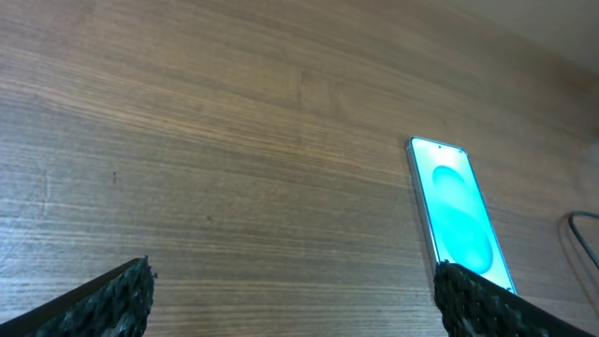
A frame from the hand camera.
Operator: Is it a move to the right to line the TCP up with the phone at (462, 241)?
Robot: yes
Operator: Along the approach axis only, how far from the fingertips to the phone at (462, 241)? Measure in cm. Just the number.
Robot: 12.0
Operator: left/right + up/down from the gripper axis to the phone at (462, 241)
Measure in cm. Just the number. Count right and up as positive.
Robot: (12.9, -8.5)
